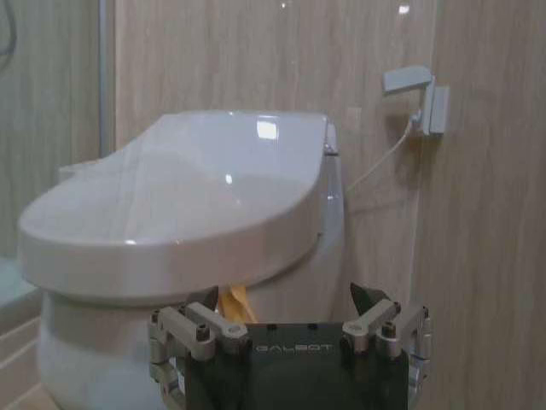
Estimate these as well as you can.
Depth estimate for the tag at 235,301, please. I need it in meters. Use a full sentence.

The camera sees the tag at 235,301 at a depth of 0.273 meters.

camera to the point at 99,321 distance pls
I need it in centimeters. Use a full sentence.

The camera sees the point at 99,321 at a depth of 24.3 centimeters.

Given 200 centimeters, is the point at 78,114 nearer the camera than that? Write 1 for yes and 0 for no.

1

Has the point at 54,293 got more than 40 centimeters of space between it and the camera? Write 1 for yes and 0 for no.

0

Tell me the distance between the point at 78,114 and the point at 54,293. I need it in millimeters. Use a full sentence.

The distance from the point at 78,114 to the point at 54,293 is 828 millimeters.

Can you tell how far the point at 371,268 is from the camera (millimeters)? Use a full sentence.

The distance from the camera to the point at 371,268 is 825 millimeters.

